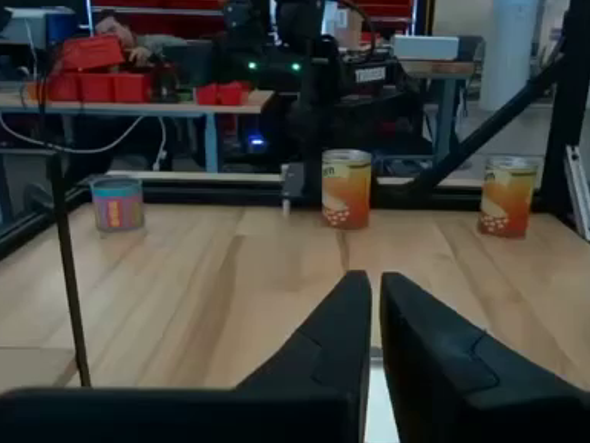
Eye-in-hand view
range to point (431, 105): 254 cm.
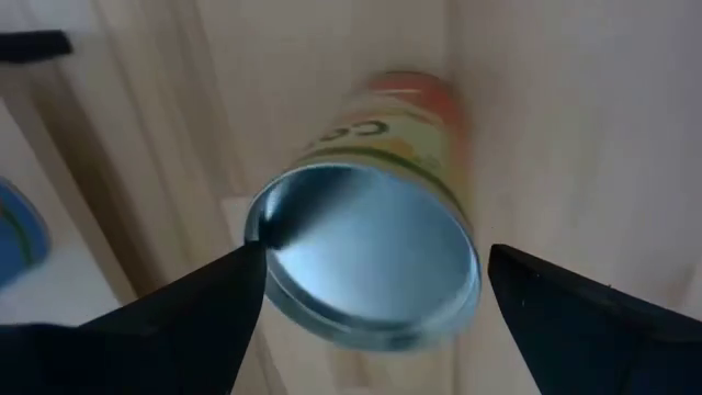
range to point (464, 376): 26 cm.
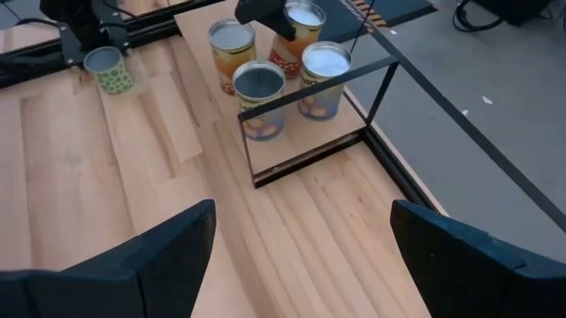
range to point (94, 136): 50 cm.
